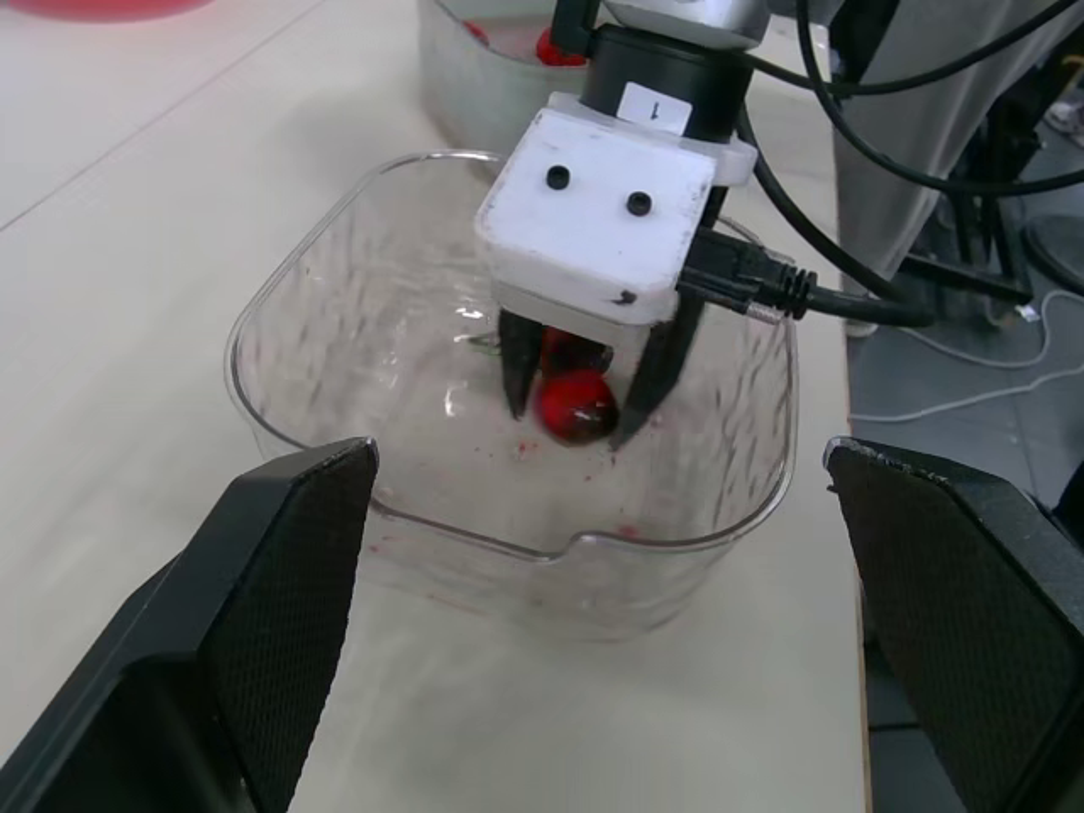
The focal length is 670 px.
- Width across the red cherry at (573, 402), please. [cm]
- About 3.0 cm.
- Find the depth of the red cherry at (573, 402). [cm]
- About 25.1 cm.
